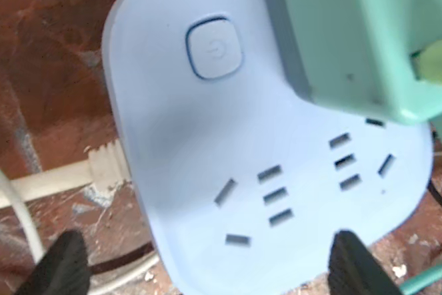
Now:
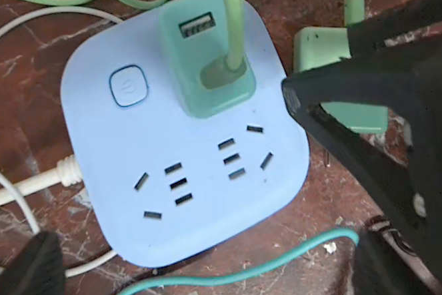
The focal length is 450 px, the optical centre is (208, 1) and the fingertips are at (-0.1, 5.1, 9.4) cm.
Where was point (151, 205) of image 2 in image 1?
[237, 226]
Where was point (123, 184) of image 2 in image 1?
[199, 194]
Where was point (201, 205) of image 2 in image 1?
[301, 225]
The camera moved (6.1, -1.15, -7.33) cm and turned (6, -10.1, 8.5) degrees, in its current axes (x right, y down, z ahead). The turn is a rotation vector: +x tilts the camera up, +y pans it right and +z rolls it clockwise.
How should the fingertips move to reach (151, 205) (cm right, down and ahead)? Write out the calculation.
Match in image 1: (237, 226)
Lens distortion: small
Without the rotation = (237, 226) rotated by (-6, 10.1, -8.5) degrees = (363, 284)
Disparity in x = 363 - 151 = 212 px
Pixels from centre = 363 - 208 = 155 px
Depth = (focal length * move right - pixels from centre * move ahead) / disparity = (450 * 6.1 - 155 * (-7.33)) / 212 = (2745 - (-1136.15)) / 212 = 3881.15 / 212 = 18.3 cm
Right of the camera ~ -2.3 cm
Down from the camera ~ 7.8 cm
From the fingertips = (right, down, depth) - fingertips = (-2.3, 7.8, 18.3) - (-0.1, 5.1, 9.4) = (-2.2, 2.7, 8.9) cm
Between the fingers? no
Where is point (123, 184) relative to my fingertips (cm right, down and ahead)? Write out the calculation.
Match in image 1: (199, 194)
Lens distortion: small
Without the rotation = (199, 194) rotated by (-6, 10.1, -8.5) degrees = (315, 250)
Disparity in x = 315 - 123 = 192 px
Pixels from centre = 315 - 208 = 107 px
Depth = (focal length * move right - pixels from centre * move ahead) / disparity = (450 * 6.1 - 107 * (-7.33)) / 192 = (2745 - (-784.31)) / 192 = 3529.31 / 192 = 18.4 cm
Right of the camera ~ -3.5 cm
Down from the camera ~ 7.0 cm
From the fingertips = (right, down, depth) - fingertips = (-3.5, 7.0, 18.4) - (-0.1, 5.1, 9.4) = (-3.4, 1.9, 9.0) cm
Between the fingers? no
